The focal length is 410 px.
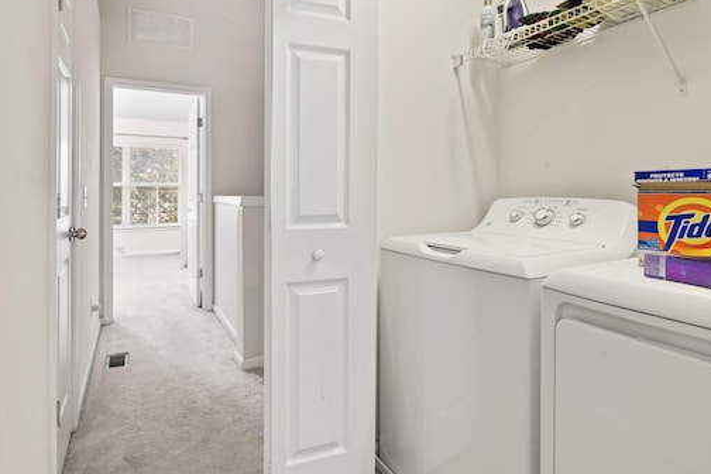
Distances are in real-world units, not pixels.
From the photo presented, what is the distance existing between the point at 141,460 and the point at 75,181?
4.43 ft

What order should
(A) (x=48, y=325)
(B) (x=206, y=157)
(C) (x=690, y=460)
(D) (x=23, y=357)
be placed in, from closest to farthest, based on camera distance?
(C) (x=690, y=460) → (D) (x=23, y=357) → (A) (x=48, y=325) → (B) (x=206, y=157)

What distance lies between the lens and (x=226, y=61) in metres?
3.65

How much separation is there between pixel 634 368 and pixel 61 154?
2.00m

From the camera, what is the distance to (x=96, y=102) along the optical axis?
2.90m

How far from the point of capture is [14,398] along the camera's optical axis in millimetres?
980

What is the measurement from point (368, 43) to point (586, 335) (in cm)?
115

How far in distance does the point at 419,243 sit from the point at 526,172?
725mm

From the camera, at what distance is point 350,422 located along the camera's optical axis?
155cm

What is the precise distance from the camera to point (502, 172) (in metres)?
1.98

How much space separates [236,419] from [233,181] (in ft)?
7.36

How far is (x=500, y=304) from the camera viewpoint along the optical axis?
1.15 m

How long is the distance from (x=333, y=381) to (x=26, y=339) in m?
0.94

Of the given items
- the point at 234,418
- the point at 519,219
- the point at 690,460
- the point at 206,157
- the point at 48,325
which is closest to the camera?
the point at 690,460

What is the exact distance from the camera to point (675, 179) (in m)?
0.86

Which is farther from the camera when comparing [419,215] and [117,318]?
[117,318]

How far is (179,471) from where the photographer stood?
1727mm

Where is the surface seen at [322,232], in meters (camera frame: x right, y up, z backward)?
(-0.12, 0.02, -1.46)

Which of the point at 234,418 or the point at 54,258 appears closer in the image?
the point at 54,258

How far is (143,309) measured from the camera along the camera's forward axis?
3965 millimetres

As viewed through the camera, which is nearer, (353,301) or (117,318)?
(353,301)

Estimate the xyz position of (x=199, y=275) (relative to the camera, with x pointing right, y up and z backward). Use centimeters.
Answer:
(-151, -37, -395)

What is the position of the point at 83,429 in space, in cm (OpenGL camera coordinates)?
(-131, -92, -199)
